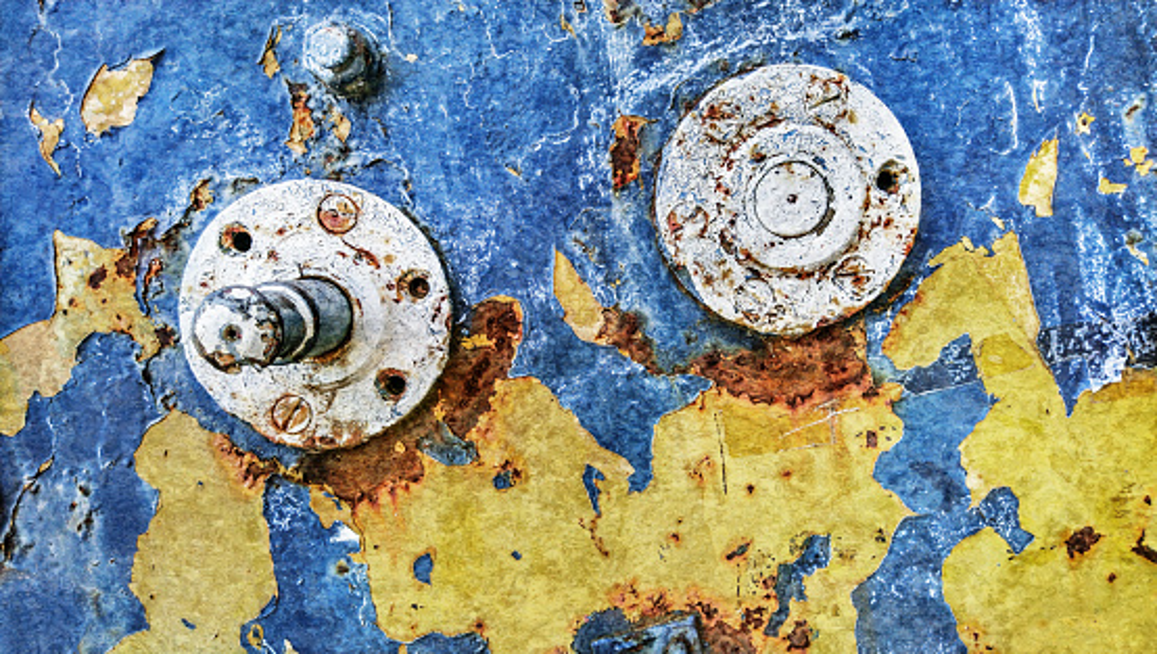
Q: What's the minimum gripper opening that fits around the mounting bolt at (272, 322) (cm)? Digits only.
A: 2.0
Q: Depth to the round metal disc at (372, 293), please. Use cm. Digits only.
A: 27.0
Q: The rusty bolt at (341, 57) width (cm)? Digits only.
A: 1.9
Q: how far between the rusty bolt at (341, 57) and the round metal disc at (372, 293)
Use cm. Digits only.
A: 7.0
